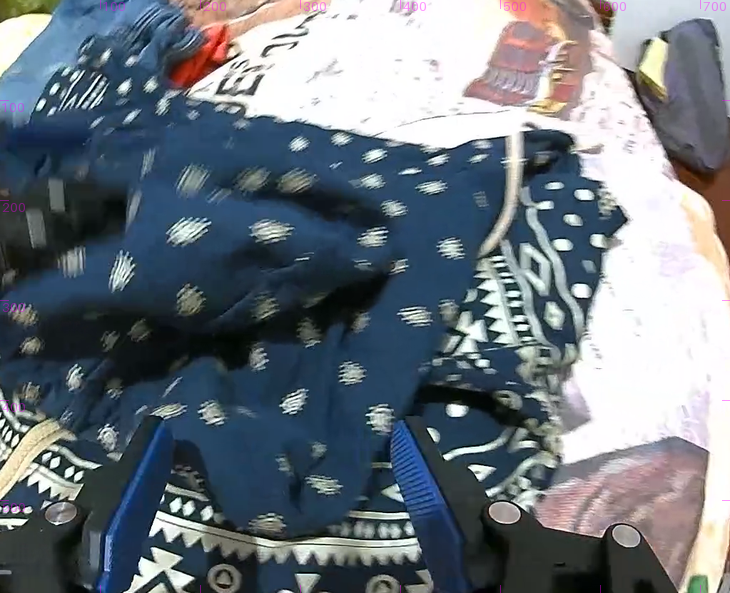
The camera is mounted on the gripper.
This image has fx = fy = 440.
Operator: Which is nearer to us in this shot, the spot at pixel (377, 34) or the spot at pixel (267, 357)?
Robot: the spot at pixel (267, 357)
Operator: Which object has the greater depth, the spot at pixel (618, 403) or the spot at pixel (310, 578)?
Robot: the spot at pixel (618, 403)
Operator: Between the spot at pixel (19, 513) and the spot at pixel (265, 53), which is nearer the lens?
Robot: the spot at pixel (19, 513)
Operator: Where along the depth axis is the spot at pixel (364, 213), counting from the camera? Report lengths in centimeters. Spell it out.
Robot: eighteen centimetres
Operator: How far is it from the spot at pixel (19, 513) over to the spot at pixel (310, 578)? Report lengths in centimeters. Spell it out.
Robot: eleven centimetres
